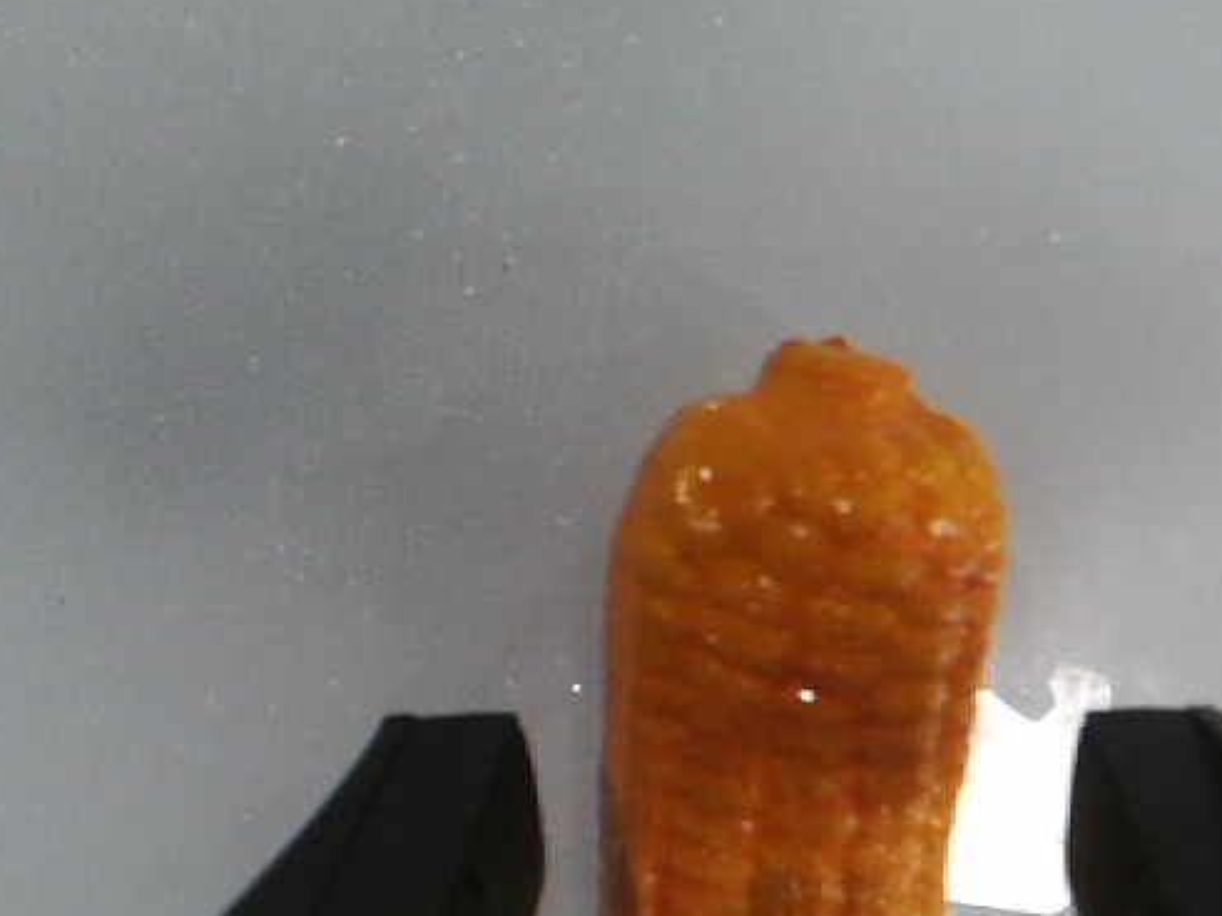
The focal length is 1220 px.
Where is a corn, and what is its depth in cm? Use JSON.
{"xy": [807, 561], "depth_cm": 12.2}
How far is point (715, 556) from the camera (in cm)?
12.3
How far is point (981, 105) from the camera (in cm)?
15.7
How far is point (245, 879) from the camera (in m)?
0.170
